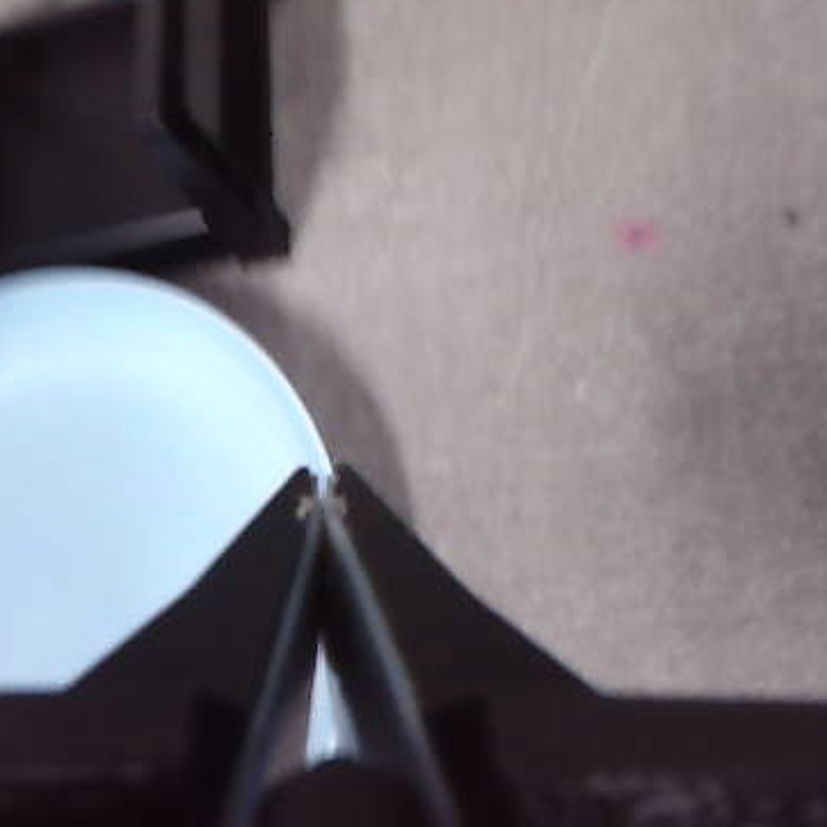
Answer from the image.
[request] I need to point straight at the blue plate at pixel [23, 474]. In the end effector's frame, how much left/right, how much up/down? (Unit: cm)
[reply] left by 9.1 centimetres, then down by 9.2 centimetres
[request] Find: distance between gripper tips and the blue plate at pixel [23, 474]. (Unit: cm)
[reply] ~20.3 centimetres
